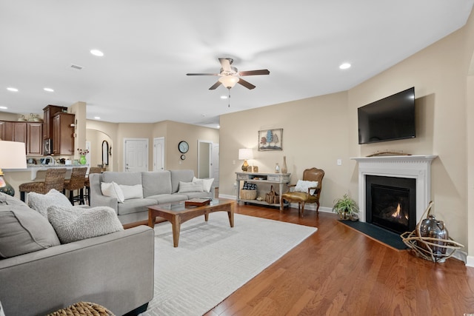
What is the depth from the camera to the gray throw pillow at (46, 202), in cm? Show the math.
Edges: (26, 203), (71, 203)
Real size parallel to the image plane ≈ 34.0 cm
Apparent size = 71 − 26 = 45 px
Focal length ≈ 220 px
Distance from the camera = focal length × real size / apparent size = 220 × 34.0 / 45 = 166.2 cm
